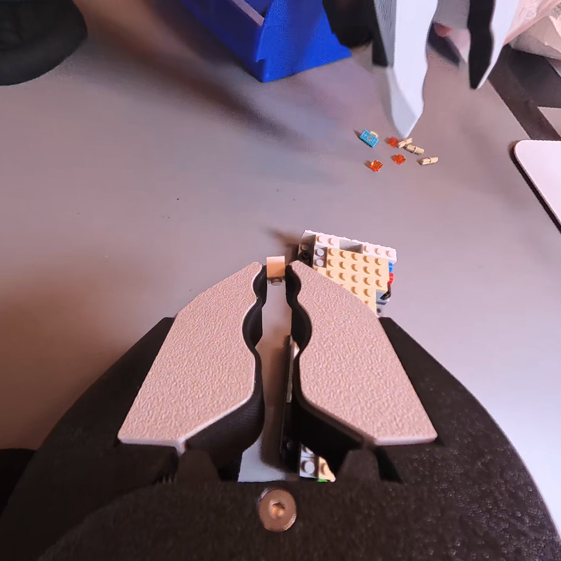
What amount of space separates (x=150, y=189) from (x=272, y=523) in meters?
0.22

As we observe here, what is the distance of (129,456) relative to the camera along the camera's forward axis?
0.06 metres

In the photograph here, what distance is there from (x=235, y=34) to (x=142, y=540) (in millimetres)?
344

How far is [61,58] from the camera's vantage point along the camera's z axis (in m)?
0.26

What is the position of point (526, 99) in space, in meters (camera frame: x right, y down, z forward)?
(0.296, -0.220, 0.393)

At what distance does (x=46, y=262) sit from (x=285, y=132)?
8.08 inches

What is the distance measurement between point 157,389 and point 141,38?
1.146 ft

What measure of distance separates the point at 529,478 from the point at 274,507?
0.05 meters

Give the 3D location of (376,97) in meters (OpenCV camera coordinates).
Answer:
(0.096, -0.187, 0.330)

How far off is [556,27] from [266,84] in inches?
14.69

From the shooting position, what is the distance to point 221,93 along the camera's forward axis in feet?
0.93

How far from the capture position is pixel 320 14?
27.5 centimetres

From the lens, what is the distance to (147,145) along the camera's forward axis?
0.787 feet

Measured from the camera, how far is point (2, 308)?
0.550 ft

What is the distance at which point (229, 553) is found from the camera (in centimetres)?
4.4

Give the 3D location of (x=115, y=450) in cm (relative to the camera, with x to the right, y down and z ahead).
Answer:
(-3.2, 3.3, 6.1)

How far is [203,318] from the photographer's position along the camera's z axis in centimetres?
9.4

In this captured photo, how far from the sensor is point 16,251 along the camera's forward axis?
18.3 cm
